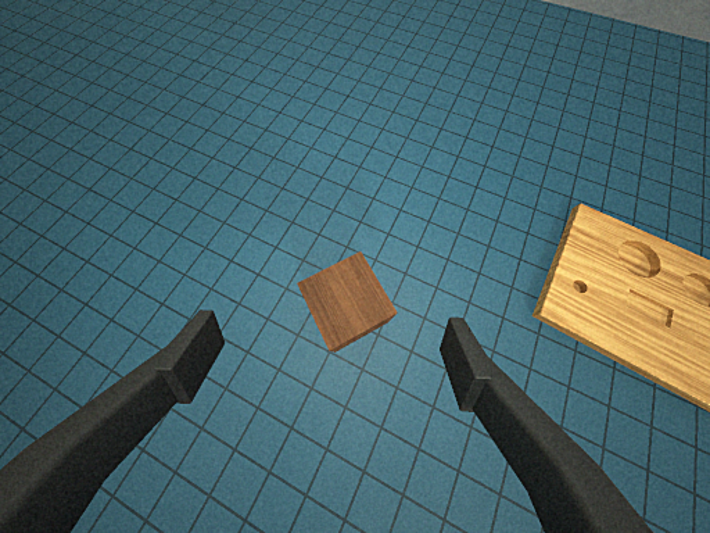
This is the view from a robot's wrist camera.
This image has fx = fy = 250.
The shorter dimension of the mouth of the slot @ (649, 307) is 16 mm.
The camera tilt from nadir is 20°.
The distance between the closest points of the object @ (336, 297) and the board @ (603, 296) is 111 mm.
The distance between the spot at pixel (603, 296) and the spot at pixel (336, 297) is 203 mm.
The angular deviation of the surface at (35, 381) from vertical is 90°.
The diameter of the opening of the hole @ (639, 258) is 32 mm.
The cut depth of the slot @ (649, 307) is 3 mm.
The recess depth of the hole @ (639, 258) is 8 mm.
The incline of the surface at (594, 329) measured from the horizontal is 0°.
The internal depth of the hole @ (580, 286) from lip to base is 6 mm.
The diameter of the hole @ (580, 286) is 10 mm.
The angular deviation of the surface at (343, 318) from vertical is 90°.
